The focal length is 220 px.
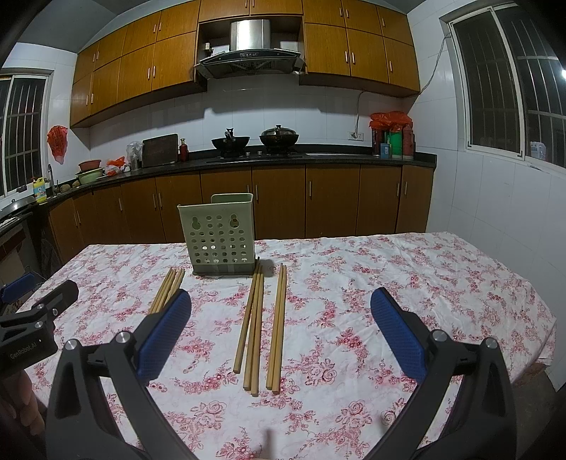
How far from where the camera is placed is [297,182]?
1534mm

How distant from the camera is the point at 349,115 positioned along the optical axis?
6.150 feet

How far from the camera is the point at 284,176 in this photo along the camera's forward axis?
4.972 feet

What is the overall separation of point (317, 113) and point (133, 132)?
6.412 ft

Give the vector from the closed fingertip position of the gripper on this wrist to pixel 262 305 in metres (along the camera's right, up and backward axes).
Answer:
(-0.031, -0.081, -0.200)

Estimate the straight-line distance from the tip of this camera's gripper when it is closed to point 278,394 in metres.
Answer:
0.15

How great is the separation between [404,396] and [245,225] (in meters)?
0.35

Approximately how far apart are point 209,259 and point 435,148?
1993mm

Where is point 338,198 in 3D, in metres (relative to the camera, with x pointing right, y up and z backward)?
(0.431, 0.245, -1.593)

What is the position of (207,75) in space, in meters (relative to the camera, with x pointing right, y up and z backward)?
(-0.684, 1.435, -1.554)

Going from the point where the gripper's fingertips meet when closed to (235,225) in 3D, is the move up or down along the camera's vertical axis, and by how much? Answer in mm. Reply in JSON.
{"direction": "up", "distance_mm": 46}

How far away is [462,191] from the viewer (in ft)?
3.99

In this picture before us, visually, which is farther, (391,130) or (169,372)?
(391,130)

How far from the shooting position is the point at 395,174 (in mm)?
1540

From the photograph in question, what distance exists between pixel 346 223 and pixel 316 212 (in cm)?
26.4

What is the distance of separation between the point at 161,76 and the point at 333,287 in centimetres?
203.1

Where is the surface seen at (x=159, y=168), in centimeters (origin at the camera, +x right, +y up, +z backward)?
(-100.9, 50.9, -153.6)

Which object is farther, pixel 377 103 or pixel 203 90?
pixel 377 103

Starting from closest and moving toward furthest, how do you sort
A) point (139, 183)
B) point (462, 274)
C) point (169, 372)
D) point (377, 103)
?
point (169, 372) < point (462, 274) < point (139, 183) < point (377, 103)

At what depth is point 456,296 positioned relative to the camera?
0.963 ft

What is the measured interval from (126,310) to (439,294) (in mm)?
559

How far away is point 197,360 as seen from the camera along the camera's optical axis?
0.732 ft

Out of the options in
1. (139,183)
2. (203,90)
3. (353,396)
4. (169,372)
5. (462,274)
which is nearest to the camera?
(353,396)

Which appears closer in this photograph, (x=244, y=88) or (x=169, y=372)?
(x=169, y=372)

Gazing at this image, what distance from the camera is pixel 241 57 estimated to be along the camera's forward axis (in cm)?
126.7

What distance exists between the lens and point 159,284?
14.54 inches

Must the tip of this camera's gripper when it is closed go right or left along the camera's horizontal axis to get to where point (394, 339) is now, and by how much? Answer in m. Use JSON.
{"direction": "right", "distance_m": 0.053}
